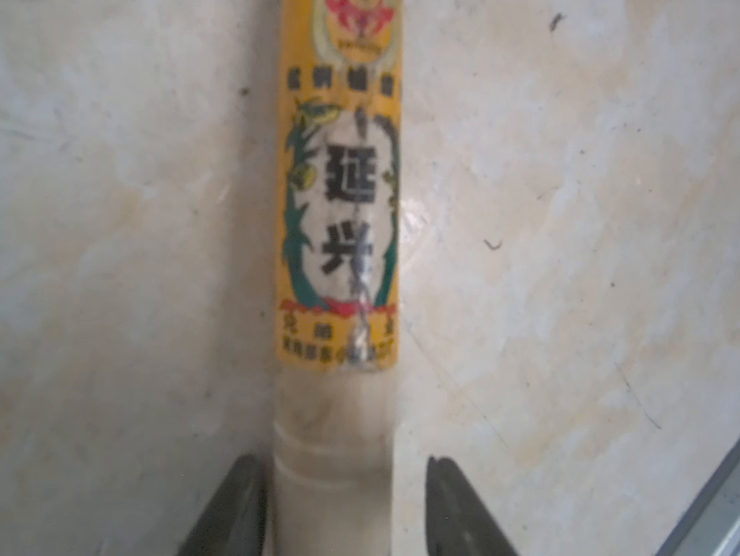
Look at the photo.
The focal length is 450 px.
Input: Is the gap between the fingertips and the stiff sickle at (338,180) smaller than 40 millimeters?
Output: no
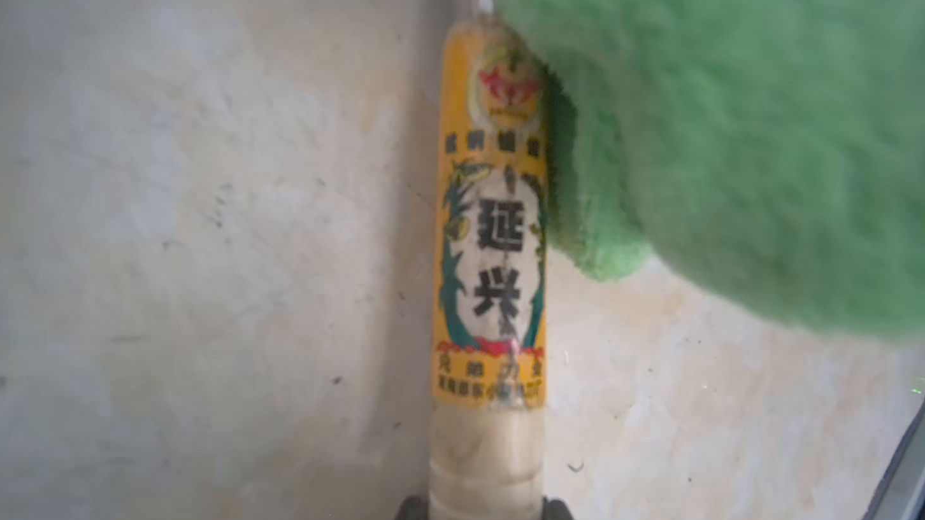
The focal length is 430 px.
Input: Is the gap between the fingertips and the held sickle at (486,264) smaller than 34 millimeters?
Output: no
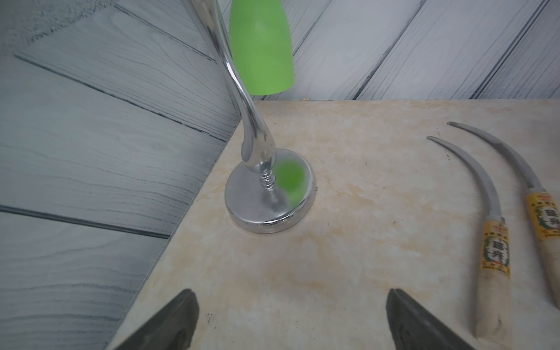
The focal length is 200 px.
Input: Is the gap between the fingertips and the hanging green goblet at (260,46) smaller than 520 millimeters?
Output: yes
